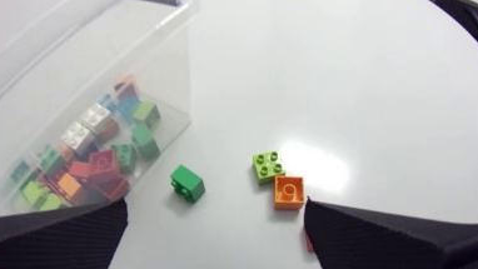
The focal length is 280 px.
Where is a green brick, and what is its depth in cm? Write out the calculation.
Position in the image: (189, 184)
Edges: (172, 172), (201, 195)
Span in the image = sqrt((201 - 172)**2 + (195 - 172)**2) = 37 px
True span ~ 4.2 cm
Depth = focal length * true span / span in the image = 280 * 4.2 / 37 = 31.8 cm
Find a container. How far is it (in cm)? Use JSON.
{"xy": [26, 79], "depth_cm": 29.2}
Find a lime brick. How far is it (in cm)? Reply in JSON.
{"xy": [267, 164], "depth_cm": 31.8}
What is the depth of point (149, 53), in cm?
22.5
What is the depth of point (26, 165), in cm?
16.3
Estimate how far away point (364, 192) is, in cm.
30.2
